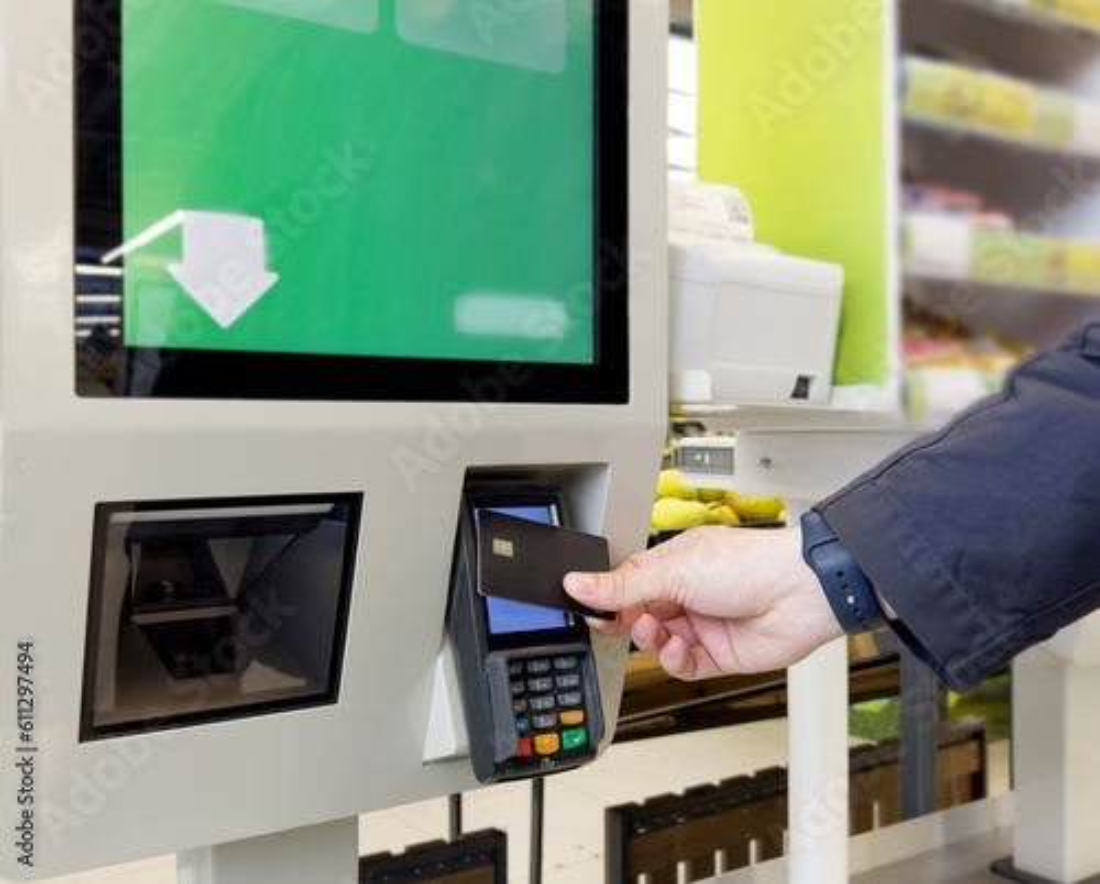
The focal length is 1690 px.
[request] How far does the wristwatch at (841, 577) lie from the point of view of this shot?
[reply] 99.7 centimeters
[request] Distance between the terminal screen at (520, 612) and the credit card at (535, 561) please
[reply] 3.6 centimeters
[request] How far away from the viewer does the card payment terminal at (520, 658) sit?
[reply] 102.0 centimeters
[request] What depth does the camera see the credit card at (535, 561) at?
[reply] 102.5 centimeters
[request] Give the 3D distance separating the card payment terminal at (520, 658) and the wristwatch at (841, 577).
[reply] 19.8 centimeters
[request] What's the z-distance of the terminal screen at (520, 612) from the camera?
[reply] 103.9 centimeters
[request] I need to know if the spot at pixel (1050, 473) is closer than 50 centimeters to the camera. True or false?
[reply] false
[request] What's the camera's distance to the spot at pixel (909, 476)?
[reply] 96.5 centimeters
